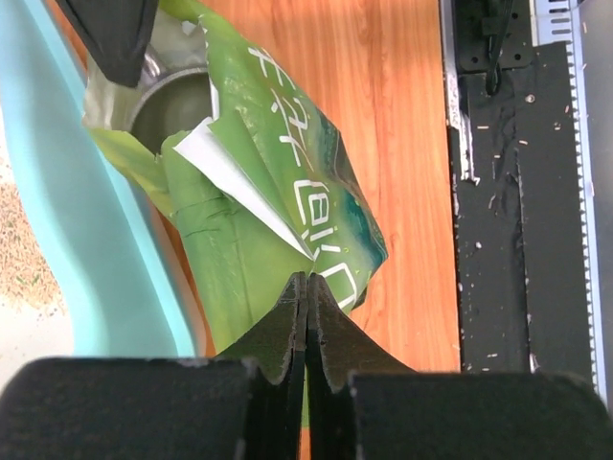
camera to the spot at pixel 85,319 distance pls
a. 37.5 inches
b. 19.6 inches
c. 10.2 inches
c
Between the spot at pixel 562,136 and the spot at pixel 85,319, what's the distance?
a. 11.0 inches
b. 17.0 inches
b
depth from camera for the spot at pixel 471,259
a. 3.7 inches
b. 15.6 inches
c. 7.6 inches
b
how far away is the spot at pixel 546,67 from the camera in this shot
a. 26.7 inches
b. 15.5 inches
b
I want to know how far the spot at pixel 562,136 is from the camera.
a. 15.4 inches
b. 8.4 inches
a
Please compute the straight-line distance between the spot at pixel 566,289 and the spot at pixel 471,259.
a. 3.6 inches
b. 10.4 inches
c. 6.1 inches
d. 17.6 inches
a
